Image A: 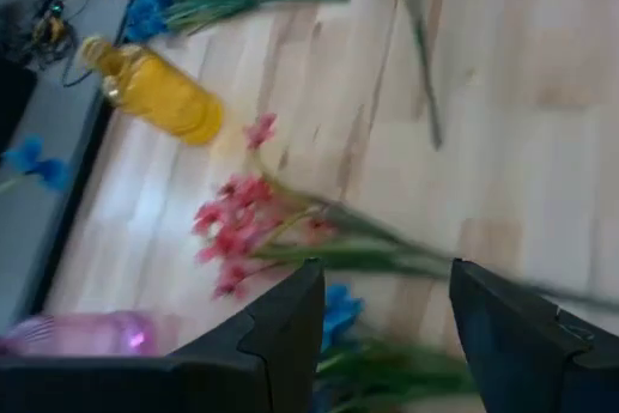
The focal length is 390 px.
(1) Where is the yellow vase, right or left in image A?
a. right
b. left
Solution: b
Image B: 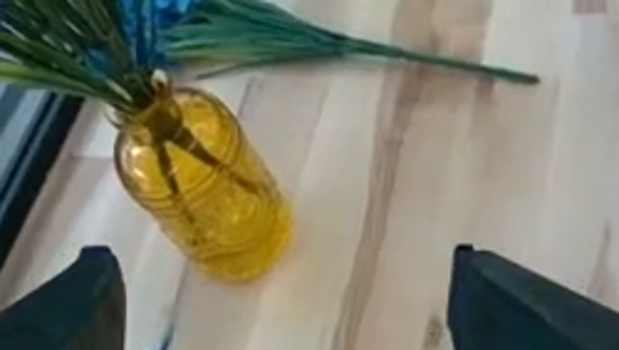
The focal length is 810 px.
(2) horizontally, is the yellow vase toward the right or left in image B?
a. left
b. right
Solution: a
